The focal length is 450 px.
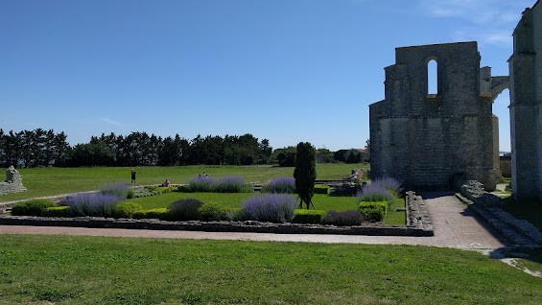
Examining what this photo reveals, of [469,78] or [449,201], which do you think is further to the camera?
[469,78]

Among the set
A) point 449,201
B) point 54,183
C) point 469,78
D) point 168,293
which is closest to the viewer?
point 168,293

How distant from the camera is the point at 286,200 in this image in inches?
549

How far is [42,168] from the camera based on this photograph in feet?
195

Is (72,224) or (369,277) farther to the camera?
(72,224)

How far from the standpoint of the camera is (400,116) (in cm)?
2533

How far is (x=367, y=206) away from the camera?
14391mm

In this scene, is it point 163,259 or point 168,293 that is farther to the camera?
point 163,259

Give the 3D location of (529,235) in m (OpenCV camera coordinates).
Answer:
(5.86, 1.88, 10.16)

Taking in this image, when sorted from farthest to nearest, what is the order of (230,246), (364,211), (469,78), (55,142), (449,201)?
1. (55,142)
2. (469,78)
3. (449,201)
4. (364,211)
5. (230,246)

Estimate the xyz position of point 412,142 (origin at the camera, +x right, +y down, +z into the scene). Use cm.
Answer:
(809, -57, 2552)

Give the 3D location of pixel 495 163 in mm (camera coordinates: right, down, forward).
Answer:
(12699, 623, 25301)

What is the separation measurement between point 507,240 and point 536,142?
29.2 feet

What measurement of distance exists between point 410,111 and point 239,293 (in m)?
21.7

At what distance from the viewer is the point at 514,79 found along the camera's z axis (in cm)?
1774

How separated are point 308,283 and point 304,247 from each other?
3.05 meters

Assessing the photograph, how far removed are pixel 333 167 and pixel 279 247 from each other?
54327mm

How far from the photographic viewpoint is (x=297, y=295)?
228 inches

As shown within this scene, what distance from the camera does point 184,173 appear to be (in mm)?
53177

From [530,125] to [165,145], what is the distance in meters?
67.1

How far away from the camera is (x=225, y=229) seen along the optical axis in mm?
12691

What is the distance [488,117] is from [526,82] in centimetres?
740

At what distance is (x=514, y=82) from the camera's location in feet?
58.2
